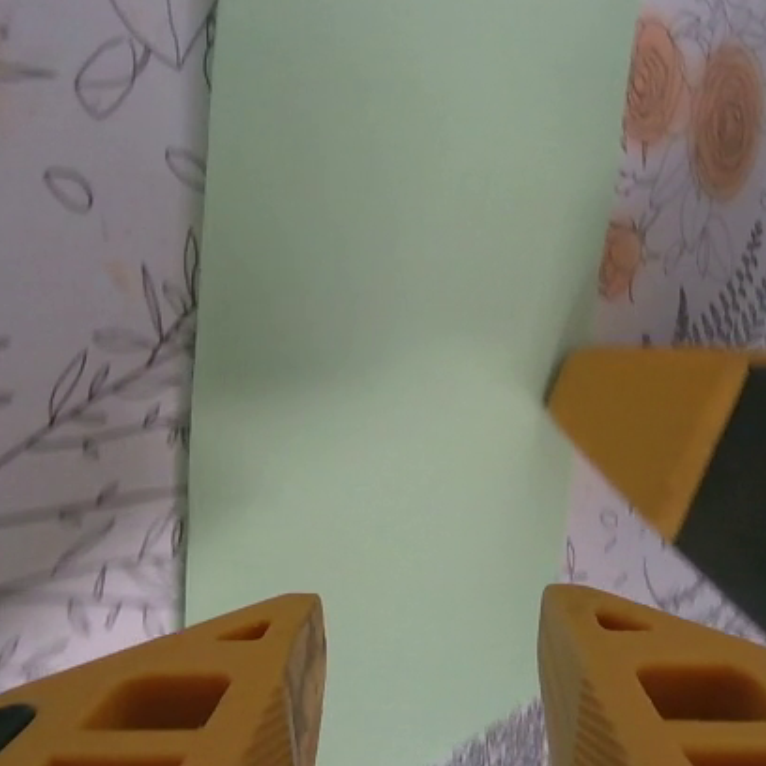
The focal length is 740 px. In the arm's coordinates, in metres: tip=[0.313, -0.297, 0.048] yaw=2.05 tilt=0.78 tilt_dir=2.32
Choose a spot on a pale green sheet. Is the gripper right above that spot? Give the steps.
Pale green sheet: at (421, 57)
Where the gripper would land: (275, 527)
Gap right in the image ≈ 0.032 m
Gap up in the image ≈ 0.073 m
Image right, in the arm's axes = (cos(yaw), sin(yaw)) = (cos(2.05), sin(2.05)) = (-0.461, 0.887)
Image up, in the arm's axes = (-sin(yaw), cos(yaw)) = (-0.887, -0.461)
Move = gap right × image right + gap up × image up = 0.032 × (-0.461, 0.887) + 0.073 × (-0.887, -0.461) = (-0.080, -0.005) m
Target = tip + move = (0.313, -0.297) + (-0.080, -0.005) = (0.233, -0.302) m
Distance to move = √((-0.080)² + (-0.005)²) = 0.080 m
Lined up (within 0.02 m)? 0.080 ≥ 0.02, so no
